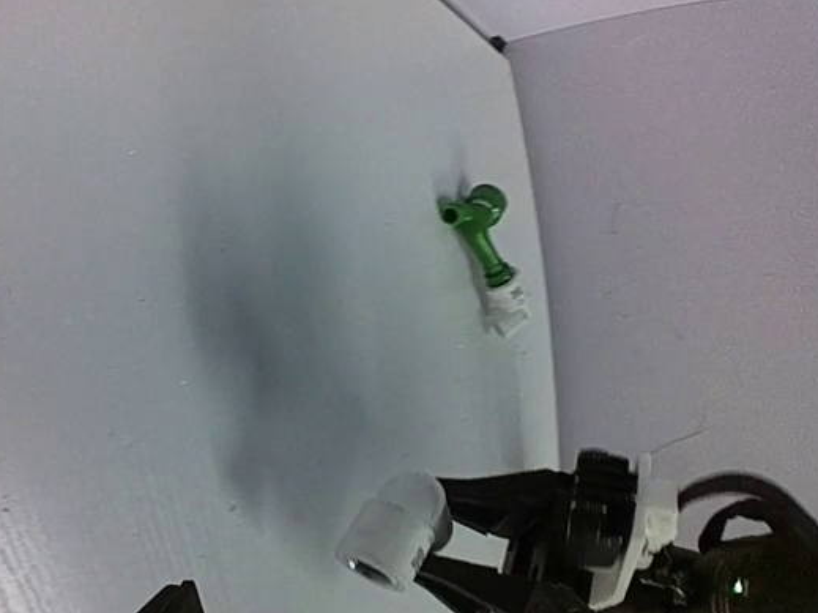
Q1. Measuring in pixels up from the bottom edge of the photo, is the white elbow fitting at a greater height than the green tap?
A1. no

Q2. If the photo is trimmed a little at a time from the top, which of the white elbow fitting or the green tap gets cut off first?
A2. the green tap

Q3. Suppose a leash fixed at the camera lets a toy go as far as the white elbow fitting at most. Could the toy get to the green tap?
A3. no

